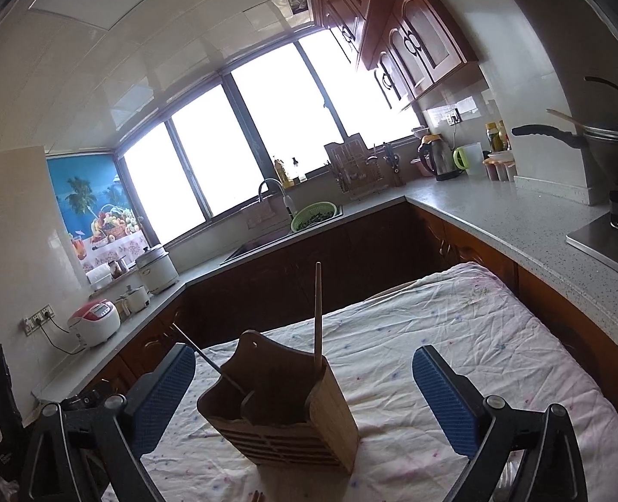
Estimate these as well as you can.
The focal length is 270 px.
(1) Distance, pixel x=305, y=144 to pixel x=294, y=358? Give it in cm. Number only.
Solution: 198.3
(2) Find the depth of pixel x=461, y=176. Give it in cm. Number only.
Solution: 119.9
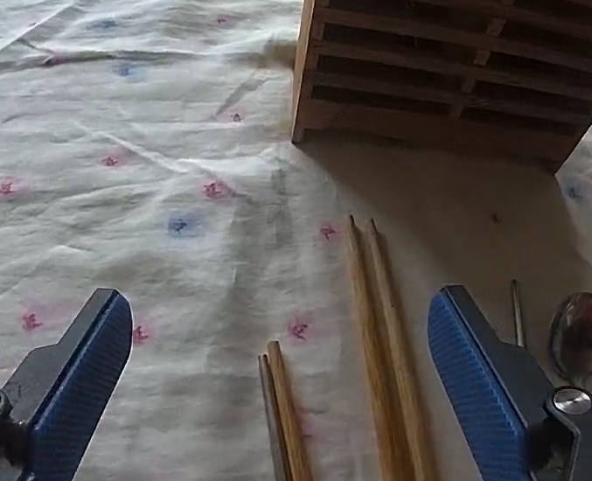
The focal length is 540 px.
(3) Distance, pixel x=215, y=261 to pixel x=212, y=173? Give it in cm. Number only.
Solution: 4.1
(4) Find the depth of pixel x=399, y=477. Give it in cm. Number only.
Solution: 16.6
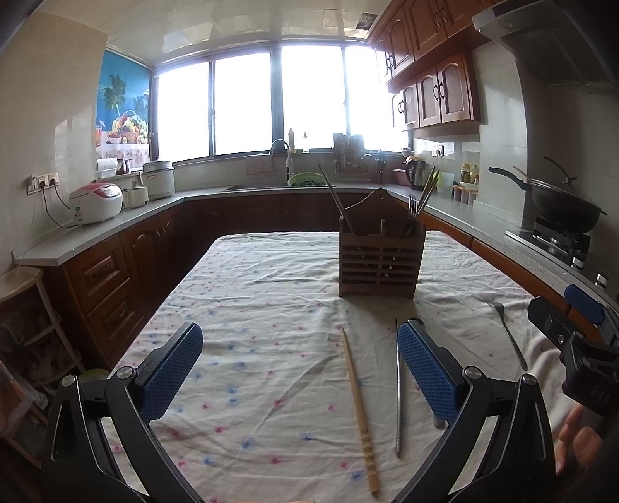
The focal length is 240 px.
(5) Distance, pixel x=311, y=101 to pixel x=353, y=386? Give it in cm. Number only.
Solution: 235.2
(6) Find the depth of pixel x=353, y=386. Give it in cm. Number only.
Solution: 23.6
